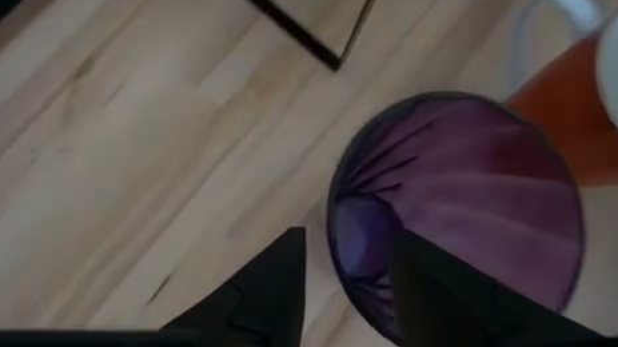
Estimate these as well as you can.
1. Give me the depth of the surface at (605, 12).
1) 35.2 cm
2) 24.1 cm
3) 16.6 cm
1)
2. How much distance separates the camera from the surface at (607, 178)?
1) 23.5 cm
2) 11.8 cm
1)
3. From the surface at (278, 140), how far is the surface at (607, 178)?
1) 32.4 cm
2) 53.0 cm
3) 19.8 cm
3)
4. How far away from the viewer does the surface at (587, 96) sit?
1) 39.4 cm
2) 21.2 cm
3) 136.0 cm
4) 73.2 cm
2)
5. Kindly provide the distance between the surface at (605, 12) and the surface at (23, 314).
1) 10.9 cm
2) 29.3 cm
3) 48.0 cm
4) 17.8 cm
3)
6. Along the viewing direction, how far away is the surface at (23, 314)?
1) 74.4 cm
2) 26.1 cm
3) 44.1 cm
2)
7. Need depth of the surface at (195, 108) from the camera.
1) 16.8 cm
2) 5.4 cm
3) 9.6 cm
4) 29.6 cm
4)
